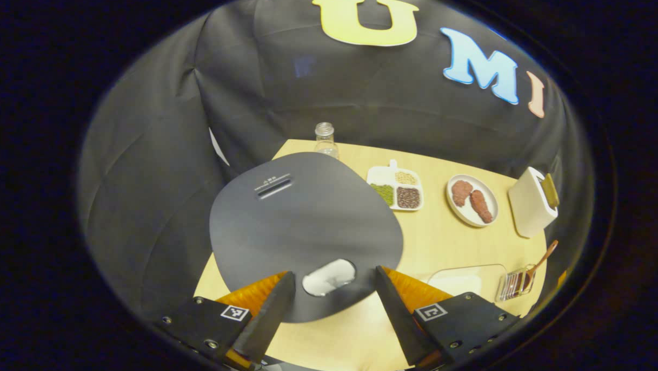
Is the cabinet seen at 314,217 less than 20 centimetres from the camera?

Cabinet not visible

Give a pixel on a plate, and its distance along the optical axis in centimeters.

472,193, 40.6 centimetres

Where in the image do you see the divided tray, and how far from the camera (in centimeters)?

397,187, 45.4 centimetres

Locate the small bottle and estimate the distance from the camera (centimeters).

325,138, 37.9 centimetres

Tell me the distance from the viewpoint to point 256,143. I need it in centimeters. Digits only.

75.1

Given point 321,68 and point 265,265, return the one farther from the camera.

point 321,68

